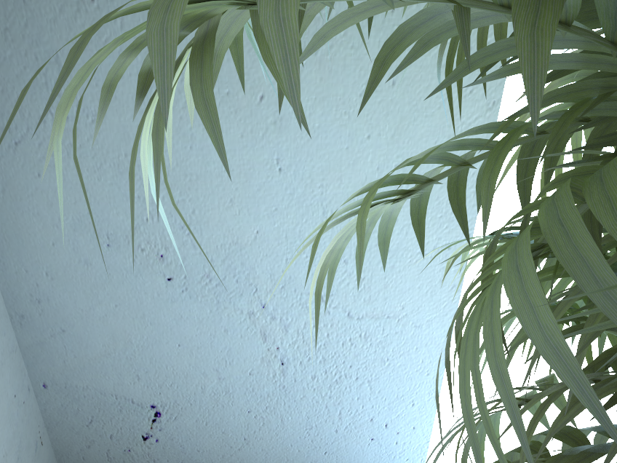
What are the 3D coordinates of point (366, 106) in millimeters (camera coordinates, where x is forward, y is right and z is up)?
(1295, 117, 252)

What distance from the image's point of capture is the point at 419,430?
1906mm

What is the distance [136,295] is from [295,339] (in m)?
0.42

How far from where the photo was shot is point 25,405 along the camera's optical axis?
173 cm

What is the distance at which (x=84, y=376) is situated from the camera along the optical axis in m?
1.75

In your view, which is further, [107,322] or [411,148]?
[107,322]

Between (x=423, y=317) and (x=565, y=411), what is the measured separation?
51.6 inches

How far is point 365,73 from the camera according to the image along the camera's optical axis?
4.11 feet

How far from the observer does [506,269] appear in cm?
22

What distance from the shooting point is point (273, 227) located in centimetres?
147

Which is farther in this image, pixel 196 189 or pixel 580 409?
pixel 196 189

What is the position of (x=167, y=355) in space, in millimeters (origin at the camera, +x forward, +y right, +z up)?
(1705, -369, -325)

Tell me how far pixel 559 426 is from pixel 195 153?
1117mm

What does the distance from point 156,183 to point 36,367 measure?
5.42ft

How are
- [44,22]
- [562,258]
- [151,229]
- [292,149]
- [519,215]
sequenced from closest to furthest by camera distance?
[562,258] → [519,215] → [44,22] → [292,149] → [151,229]

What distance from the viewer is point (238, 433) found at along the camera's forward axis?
1900 mm

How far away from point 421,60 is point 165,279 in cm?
78

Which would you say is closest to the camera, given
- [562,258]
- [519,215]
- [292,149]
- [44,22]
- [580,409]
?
[562,258]

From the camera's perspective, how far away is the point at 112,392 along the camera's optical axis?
1.79m

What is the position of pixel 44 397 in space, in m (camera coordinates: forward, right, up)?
(1.80, -0.73, -0.46)

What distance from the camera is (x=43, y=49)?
1217mm

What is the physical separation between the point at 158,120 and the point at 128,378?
63.6 inches

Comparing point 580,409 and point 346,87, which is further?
point 346,87
